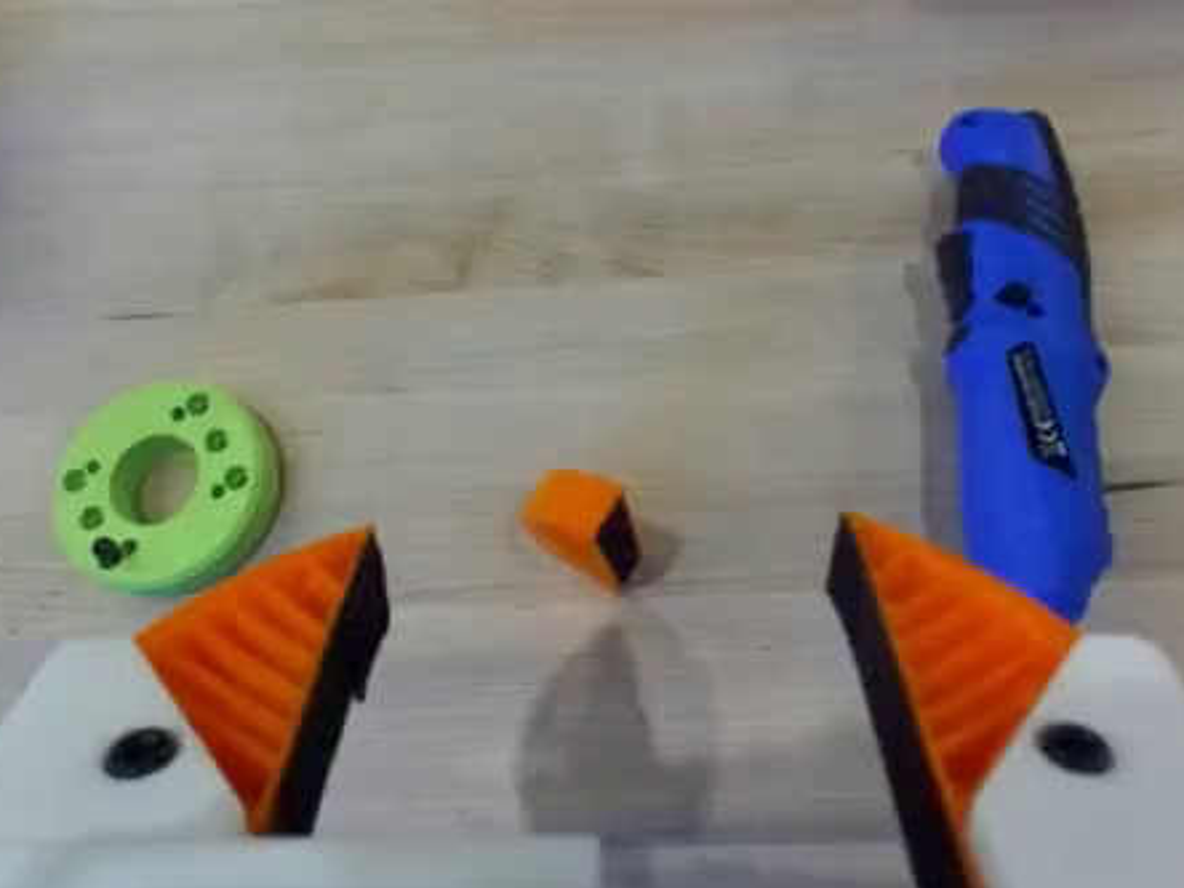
Operator: I need the width of the green disc. Use millimeters.
Robot: ~92 mm.
